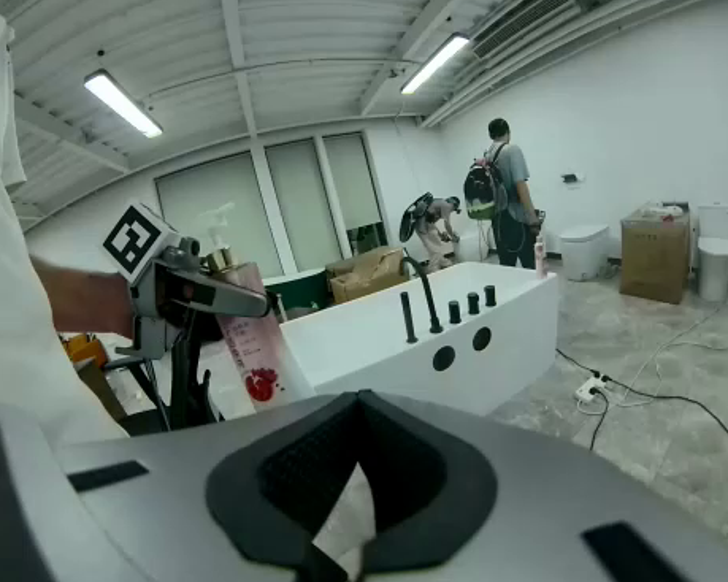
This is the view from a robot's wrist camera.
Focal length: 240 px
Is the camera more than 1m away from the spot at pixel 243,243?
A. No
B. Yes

B. Yes

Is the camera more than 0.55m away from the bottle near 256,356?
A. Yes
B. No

B. No

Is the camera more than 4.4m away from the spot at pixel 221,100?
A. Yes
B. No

B. No

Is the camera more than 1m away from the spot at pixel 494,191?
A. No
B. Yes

B. Yes

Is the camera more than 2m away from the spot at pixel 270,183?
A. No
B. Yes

B. Yes

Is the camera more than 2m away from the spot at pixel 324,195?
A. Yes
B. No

A. Yes

